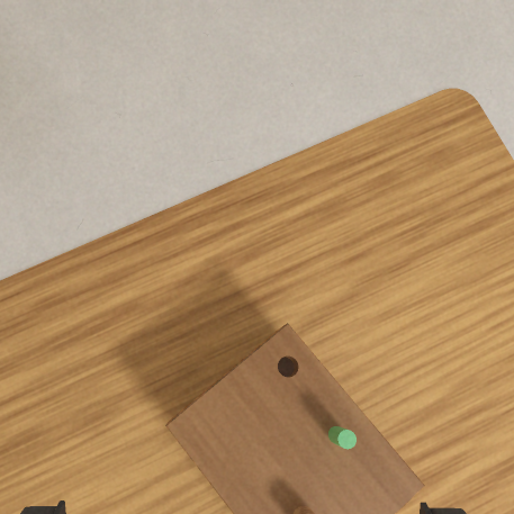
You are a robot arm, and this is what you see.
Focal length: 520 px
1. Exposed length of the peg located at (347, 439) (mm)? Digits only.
16
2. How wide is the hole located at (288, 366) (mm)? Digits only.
8
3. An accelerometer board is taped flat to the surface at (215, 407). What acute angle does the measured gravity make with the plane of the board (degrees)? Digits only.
90
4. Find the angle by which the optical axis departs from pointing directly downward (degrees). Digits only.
14
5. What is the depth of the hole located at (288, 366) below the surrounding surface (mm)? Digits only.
10
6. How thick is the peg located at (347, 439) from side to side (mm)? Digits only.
7
